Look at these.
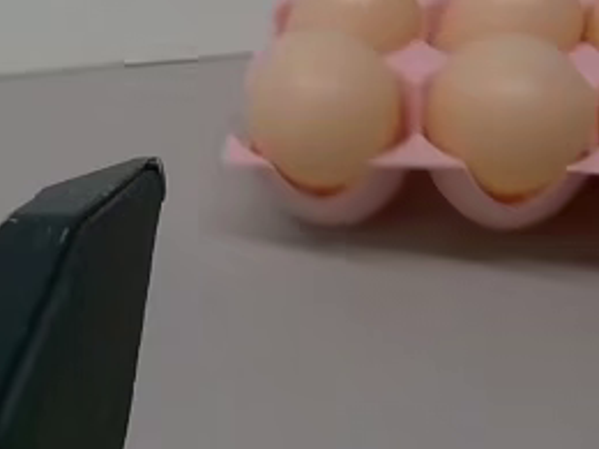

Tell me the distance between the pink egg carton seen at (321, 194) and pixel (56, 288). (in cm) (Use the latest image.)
15 cm
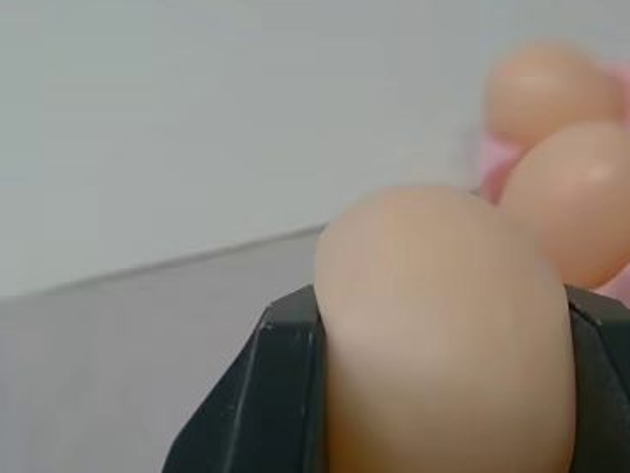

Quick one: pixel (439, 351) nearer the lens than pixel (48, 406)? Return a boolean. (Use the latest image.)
True
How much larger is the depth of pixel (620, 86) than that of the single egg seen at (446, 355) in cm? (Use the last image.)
12 cm
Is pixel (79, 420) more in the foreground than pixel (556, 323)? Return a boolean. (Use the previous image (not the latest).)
True
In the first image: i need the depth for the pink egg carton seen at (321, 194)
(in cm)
22 cm
